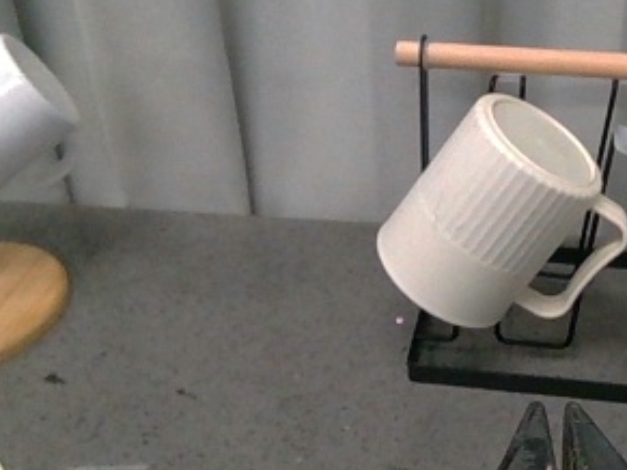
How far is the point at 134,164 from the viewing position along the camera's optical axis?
65.5cm

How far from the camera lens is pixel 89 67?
610mm

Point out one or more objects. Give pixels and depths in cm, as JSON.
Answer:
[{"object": "rack", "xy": [612, 384], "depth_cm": 45.1}]

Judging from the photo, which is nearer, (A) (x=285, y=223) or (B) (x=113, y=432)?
(B) (x=113, y=432)

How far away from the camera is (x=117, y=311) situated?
0.577 meters

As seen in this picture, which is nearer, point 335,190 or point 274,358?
point 274,358

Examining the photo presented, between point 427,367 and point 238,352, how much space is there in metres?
0.117

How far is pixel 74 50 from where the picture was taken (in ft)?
2.042

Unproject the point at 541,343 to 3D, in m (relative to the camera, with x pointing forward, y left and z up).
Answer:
(0.489, -0.133, -0.064)

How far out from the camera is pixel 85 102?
640 mm

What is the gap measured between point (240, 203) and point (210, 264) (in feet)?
0.217

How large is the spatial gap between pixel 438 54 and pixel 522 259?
116 millimetres

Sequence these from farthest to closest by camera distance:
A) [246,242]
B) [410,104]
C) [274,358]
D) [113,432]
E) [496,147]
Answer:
[246,242], [410,104], [274,358], [113,432], [496,147]

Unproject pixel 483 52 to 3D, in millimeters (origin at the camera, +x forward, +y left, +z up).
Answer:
(437, -88, 94)

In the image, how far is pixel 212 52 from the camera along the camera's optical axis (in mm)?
588

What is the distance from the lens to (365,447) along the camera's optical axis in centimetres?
45.3

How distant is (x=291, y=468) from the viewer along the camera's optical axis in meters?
0.446

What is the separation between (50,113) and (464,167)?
0.787ft
